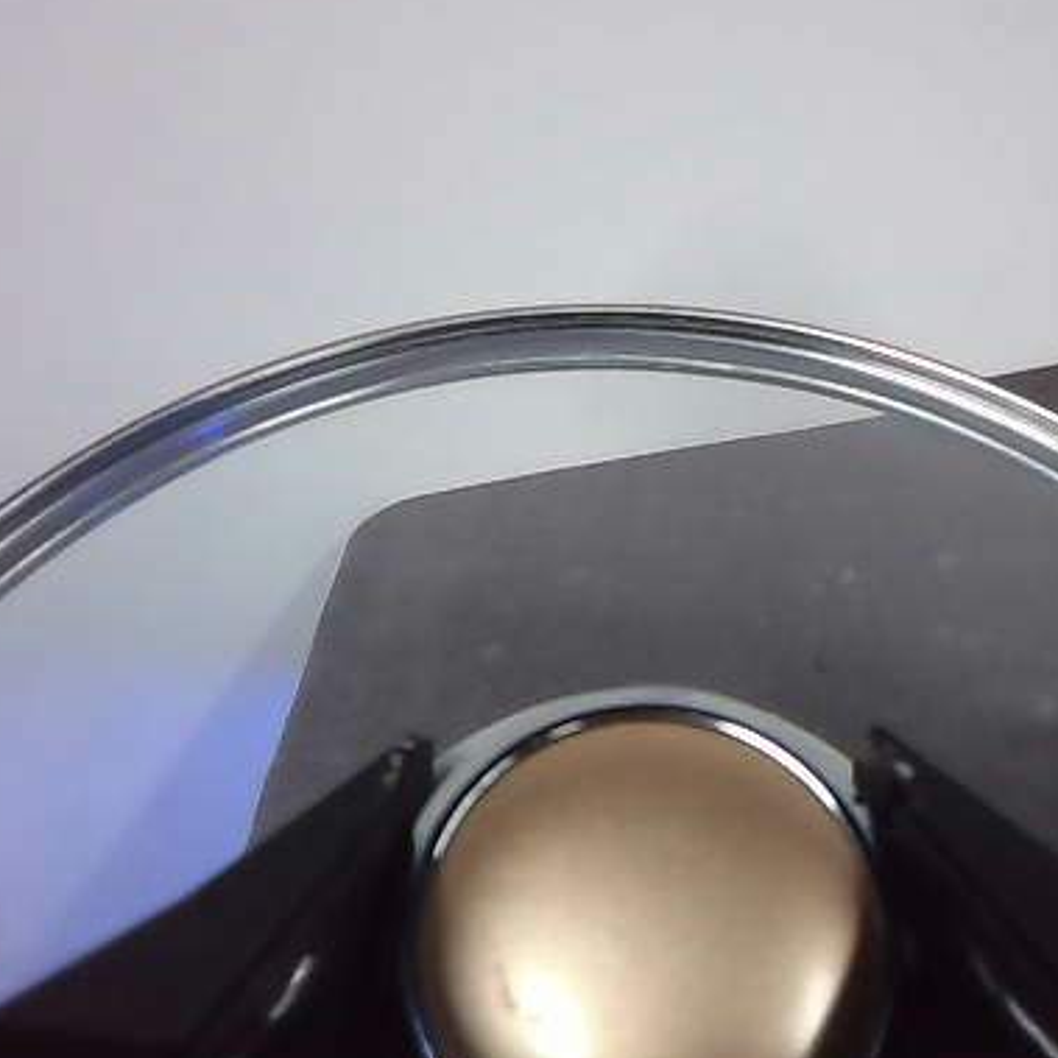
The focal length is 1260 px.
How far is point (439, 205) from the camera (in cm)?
86.4
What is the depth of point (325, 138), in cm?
83.6
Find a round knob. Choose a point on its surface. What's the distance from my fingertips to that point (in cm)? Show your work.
Where the fingertips would meet: at (645, 773), depth ≈ 13.3 cm
Round knob: at (654, 978), depth ≈ 10.0 cm
Forward = object depth - fingertip depth = 10.0 - 13.3 = -3.3 cm
Right of the fingertips ≈ 0.1 cm
Down from the fingertips ≈ 1.0 cm
Total distance = sqrt(forward^2 + right^2 + down^2) = sqrt((-3.3)^2 + 0.1^2 + 1.0^2) = 3.4 cm
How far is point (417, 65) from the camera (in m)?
0.814
